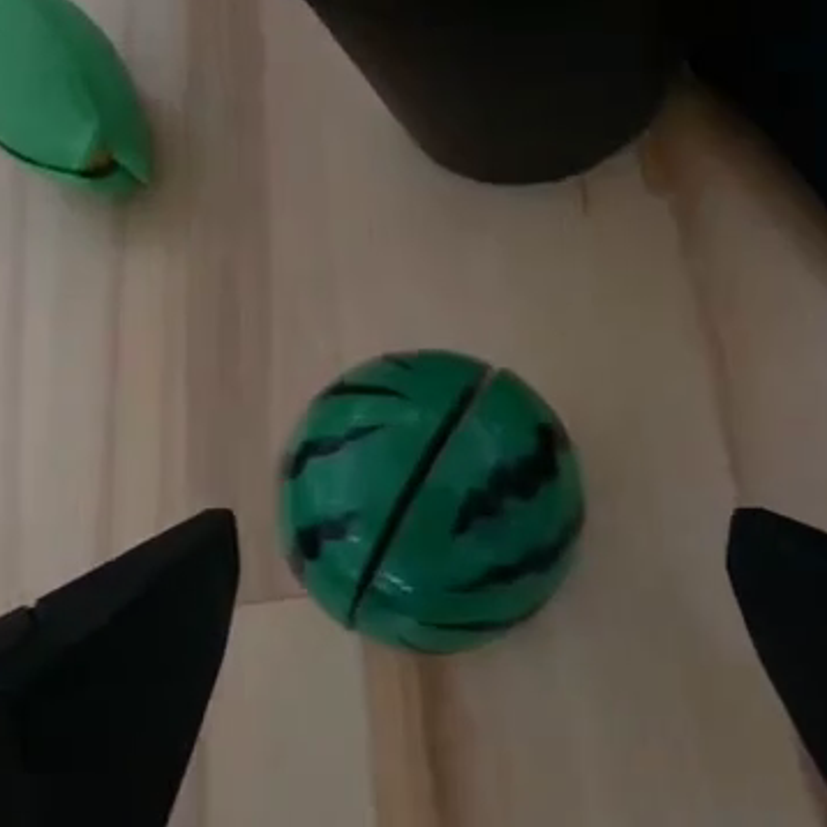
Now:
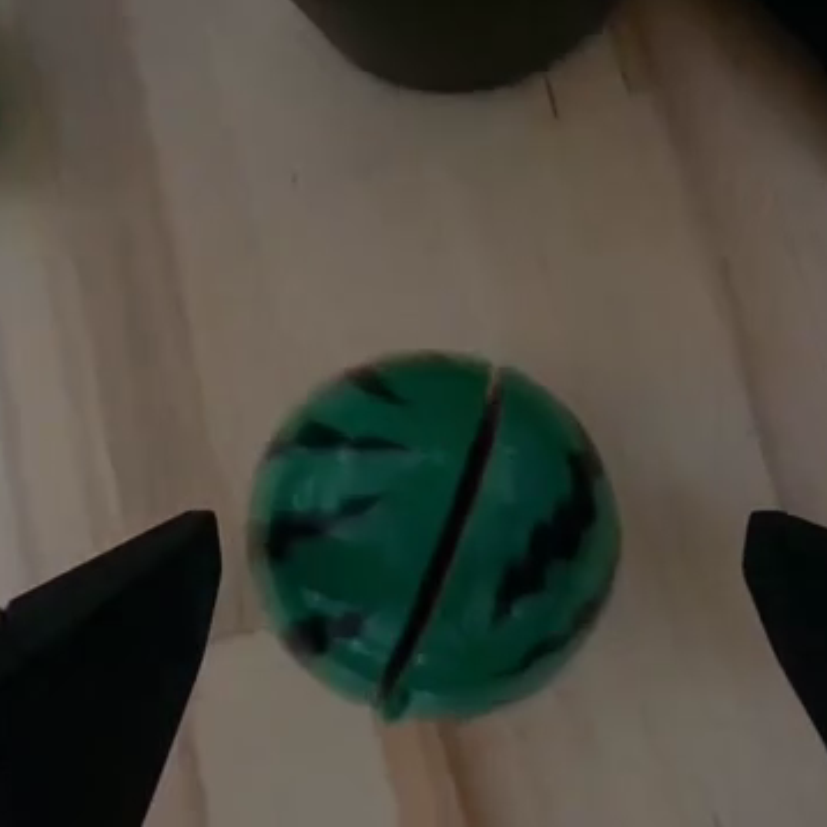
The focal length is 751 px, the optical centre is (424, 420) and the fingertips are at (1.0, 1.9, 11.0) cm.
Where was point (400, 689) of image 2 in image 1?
[368, 597]
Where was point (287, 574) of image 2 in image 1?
[298, 488]
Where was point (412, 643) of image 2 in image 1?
[381, 555]
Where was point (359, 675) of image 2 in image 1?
[339, 589]
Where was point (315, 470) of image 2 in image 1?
[334, 413]
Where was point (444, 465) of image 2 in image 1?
[431, 414]
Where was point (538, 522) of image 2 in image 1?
[499, 466]
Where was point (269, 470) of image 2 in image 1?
[301, 419]
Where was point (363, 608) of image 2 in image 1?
[351, 517]
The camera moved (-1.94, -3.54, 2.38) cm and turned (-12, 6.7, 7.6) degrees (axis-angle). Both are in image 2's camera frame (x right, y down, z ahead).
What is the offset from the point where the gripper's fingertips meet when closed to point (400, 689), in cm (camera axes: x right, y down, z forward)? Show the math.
In image 1: (368, 597)
Lens distortion: small
Without the rotation = (368, 597) rotated by (12, -6.7, -7.6) degrees = (295, 450)
Disparity in y = 450 - 689 = -239 px
Pixels from centre = 450 - 420 = 30 px
Depth = (focal length · move down - pixels from centre · move ahead) / disparity = (751 · (-3.54) - 30 · 2.38) / (-239) = (-2658.54 - 71.4) / (-239) = -2729.94 / (-239) = 11.4 cm
Right of the camera = (x - centre x) · depth / focal length = (400 - 424) · 11.4 / 751 = -0.4 cm
Down from the camera = (y - centre y) · depth / focal length = (689 - 420) · 11.4 / 751 = 4.1 cm
From the fingertips = (right, down, depth) - fingertips = (-0.4, 4.1, 11.4) - (1.0, 1.9, 11.0) = (-1.4, 2.2, 0.4) cm
Would the fingertips close on that exact spot? no
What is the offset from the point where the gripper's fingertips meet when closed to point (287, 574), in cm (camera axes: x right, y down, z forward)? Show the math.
In image 1: (298, 488)
Lens distortion: small
Without the rotation = (298, 488) rotated by (12, -6.7, -7.6) degrees = (205, 353)
Disparity in y = 353 - 574 = -221 px
Pixels from centre = 353 - 420 = -67 px
Depth = (focal length · move down - pixels from centre · move ahead) / disparity = (751 · (-3.54) - (-67) · 2.38) / (-221) = (-2658.54 - (-159.46)) / (-221) = -2499.08 / (-221) = 11.3 cm
Right of the camera = (x - centre x) · depth / focal length = (287 - 424) · 11.3 / 751 = -2.1 cm
Down from the camera = (y - centre y) · depth / focal length = (574 - 420) · 11.3 / 751 = 2.3 cm
From the fingertips = (right, down, depth) - fingertips = (-2.1, 2.3, 11.3) - (1.0, 1.9, 11.0) = (-3.1, 0.4, 0.3) cm
Would the fingertips close on that exact spot? maybe
